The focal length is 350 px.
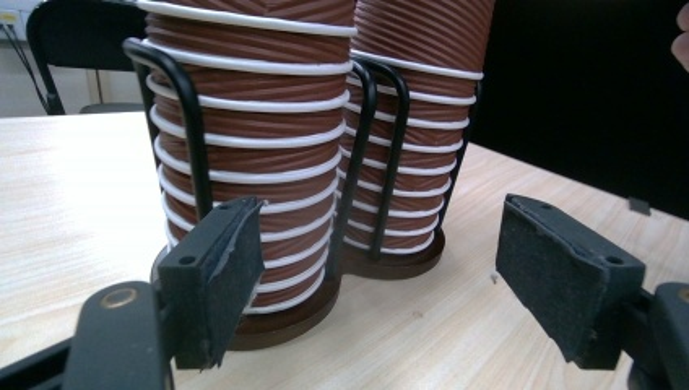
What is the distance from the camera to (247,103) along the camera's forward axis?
126 mm

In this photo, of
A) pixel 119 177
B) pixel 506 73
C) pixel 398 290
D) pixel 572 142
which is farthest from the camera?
pixel 506 73

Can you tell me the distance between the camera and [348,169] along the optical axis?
178mm

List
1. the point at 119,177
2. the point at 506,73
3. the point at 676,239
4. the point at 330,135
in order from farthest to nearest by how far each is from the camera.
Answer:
1. the point at 506,73
2. the point at 676,239
3. the point at 119,177
4. the point at 330,135

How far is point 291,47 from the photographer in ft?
0.41

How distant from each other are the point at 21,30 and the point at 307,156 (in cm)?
141.6

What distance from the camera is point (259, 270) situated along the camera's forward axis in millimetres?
100

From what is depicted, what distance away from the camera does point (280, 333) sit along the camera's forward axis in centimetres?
17.2

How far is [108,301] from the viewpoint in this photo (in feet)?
0.20

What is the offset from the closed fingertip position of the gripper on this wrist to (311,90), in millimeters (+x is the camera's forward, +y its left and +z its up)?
(22, 22, 48)

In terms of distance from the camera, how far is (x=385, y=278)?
0.23m

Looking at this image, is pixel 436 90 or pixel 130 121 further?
pixel 130 121

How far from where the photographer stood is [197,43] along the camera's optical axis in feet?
0.39

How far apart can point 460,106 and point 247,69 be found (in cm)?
13.1

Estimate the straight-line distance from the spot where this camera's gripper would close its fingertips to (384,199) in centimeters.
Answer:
9.9

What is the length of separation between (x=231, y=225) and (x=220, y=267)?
1.3cm

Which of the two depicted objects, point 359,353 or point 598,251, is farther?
point 359,353

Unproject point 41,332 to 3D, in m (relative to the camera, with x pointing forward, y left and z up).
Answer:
(0.163, 0.141, -0.064)

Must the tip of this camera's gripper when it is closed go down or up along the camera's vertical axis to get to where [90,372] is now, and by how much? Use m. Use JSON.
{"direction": "down", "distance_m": 0.017}

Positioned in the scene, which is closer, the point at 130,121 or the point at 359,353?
the point at 359,353

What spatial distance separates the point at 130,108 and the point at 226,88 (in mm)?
1289

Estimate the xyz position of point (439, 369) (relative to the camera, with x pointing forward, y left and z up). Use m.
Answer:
(0.177, -0.048, -0.088)

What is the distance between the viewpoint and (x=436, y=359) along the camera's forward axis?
18.2 cm

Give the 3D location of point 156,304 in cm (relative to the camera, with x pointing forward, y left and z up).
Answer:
(6.2, 3.3, -1.9)

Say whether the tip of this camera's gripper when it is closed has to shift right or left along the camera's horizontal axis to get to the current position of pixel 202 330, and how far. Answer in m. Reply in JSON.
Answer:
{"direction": "left", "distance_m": 0.037}

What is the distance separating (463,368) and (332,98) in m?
0.15

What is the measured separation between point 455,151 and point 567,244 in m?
0.16
